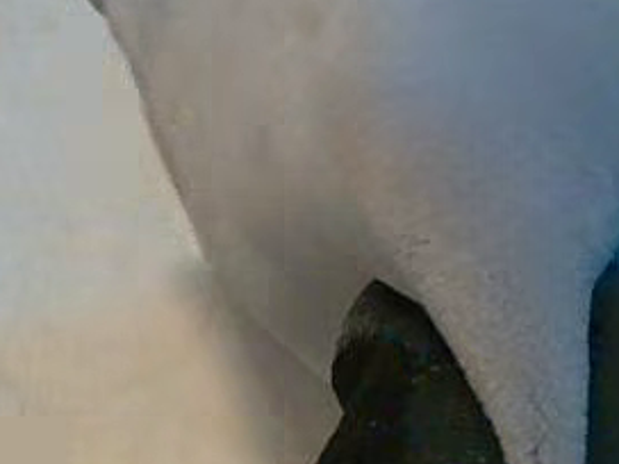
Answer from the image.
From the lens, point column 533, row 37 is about 89 millimeters away.
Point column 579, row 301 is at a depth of 69 millimeters.
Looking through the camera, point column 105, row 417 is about 380 millimeters away.
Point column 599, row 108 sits 87 millimeters from the camera.
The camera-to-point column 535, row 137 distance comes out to 78 millimeters.
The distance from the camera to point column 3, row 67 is 644 millimeters.
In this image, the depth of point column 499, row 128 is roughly 77 millimeters.
